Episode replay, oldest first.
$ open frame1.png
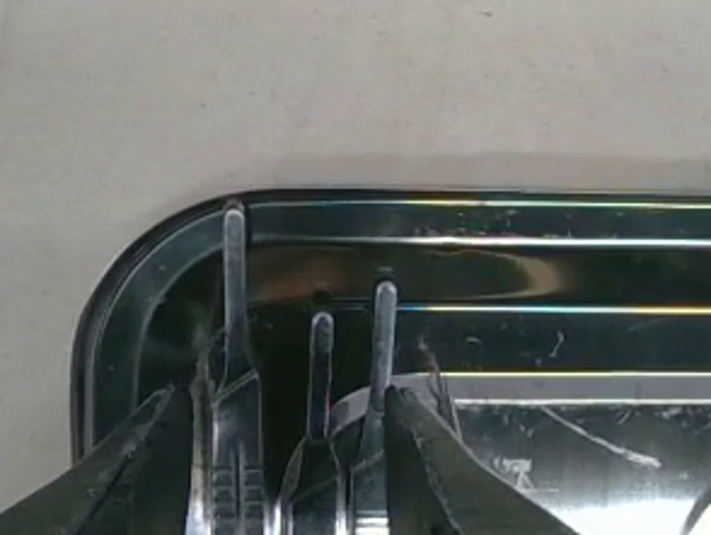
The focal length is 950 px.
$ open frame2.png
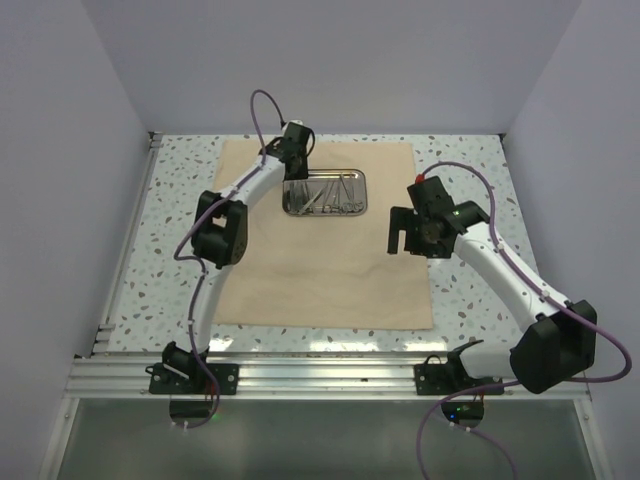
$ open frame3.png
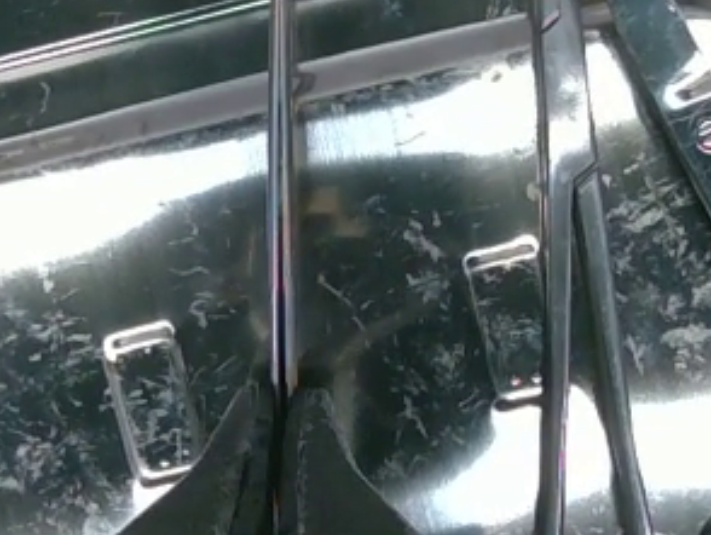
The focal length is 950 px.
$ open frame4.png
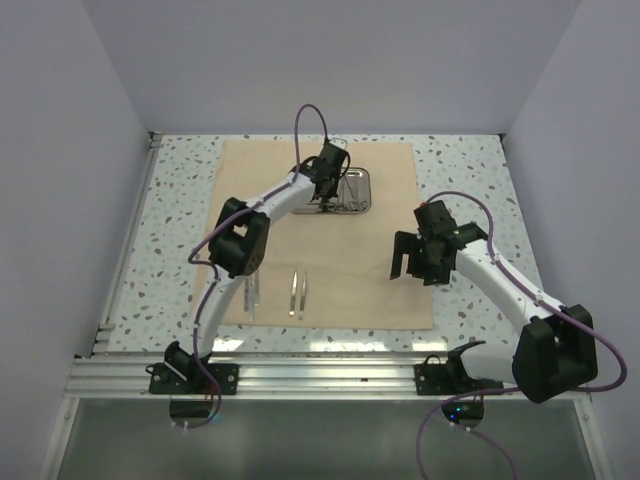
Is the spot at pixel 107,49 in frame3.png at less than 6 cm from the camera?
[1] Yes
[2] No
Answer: [2]
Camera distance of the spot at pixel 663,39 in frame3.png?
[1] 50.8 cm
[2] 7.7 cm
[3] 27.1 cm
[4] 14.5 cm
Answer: [4]
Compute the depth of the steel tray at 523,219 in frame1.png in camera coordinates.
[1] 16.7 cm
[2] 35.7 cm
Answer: [1]
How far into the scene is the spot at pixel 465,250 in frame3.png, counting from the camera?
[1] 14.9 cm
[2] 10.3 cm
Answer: [1]
